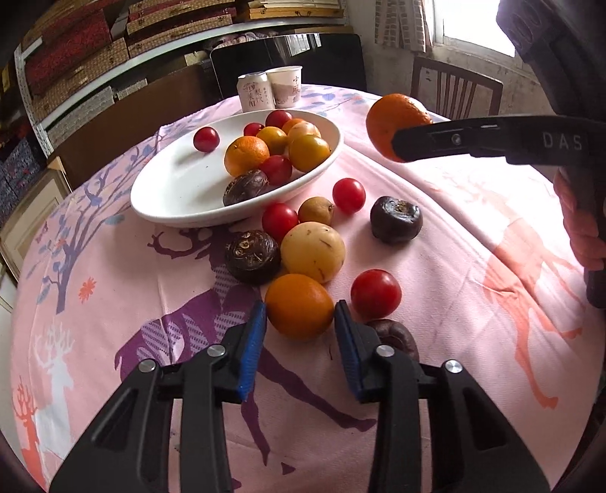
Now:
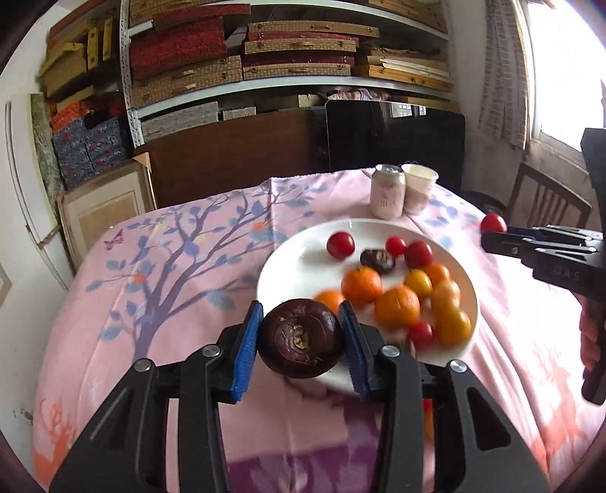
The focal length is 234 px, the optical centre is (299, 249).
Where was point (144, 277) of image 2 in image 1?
[63, 240]
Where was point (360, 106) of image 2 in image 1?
[246, 47]
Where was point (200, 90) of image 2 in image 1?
[93, 81]
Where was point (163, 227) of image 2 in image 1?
[76, 199]
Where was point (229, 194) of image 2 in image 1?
[126, 152]
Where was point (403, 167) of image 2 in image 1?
[268, 71]
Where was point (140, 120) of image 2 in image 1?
[46, 130]
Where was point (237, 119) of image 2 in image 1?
[131, 95]
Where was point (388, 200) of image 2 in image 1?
[255, 99]
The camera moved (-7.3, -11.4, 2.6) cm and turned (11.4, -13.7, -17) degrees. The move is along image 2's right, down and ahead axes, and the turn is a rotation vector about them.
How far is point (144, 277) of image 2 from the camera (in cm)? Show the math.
Match in image 1: (63, 240)
Lens distortion: too large to triangulate
Depth ≈ 31.8 cm
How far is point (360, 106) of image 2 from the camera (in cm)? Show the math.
Match in image 1: (246, 47)
Lens distortion: too large to triangulate
Depth ≈ 93.5 cm
